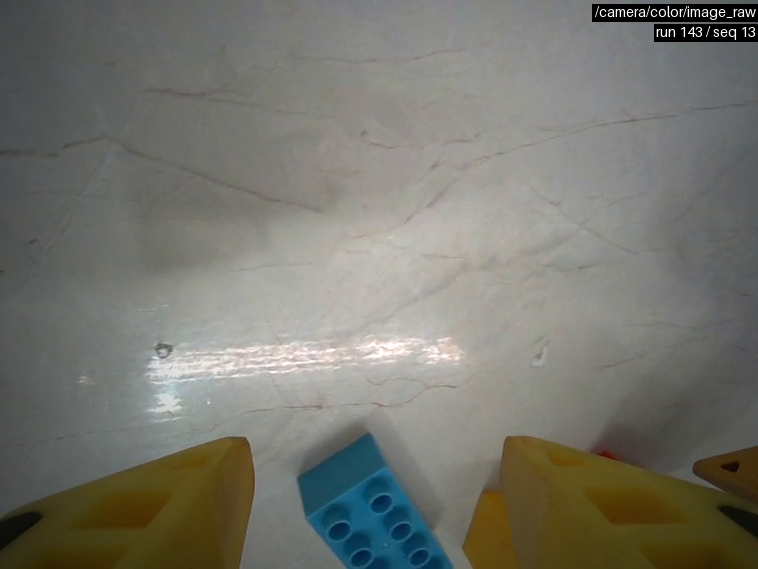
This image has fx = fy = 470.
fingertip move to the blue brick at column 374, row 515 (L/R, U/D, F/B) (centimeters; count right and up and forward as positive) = (0.0, -6.8, 4.0)
